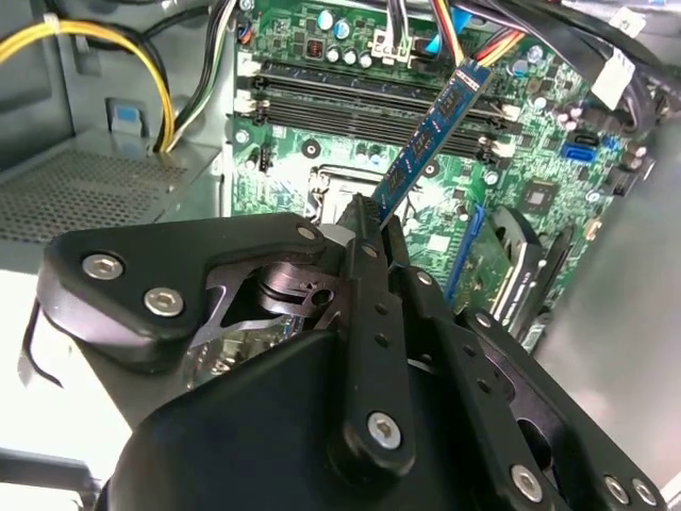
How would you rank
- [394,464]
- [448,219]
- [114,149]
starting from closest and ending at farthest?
[394,464], [114,149], [448,219]

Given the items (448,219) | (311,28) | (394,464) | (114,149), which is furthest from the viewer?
(448,219)

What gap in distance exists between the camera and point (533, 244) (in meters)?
0.214

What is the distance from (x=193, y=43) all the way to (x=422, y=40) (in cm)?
13.3

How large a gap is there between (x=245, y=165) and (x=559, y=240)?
0.698 feet

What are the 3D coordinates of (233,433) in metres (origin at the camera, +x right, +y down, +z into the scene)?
(-0.015, 0.027, 0.061)

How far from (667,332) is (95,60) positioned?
1.174 feet

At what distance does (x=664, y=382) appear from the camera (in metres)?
0.216

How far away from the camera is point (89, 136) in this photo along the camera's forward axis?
0.263 meters

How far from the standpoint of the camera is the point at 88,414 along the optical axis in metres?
0.072

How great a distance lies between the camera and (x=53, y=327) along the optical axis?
72 mm

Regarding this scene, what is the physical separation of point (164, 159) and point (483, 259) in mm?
199

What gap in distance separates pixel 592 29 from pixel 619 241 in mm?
145

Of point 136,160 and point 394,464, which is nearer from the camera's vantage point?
point 394,464

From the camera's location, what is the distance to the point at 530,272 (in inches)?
8.59

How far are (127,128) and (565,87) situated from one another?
268 millimetres

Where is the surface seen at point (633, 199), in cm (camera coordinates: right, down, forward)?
(17.8, -3.2, 25.2)

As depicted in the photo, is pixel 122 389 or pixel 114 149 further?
pixel 114 149

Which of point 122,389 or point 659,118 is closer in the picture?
point 122,389

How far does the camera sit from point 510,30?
0.600ft

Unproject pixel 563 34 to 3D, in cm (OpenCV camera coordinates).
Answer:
(8.7, -8.4, 16.1)

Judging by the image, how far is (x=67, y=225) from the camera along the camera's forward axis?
0.581 ft

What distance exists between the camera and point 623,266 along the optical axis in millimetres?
255
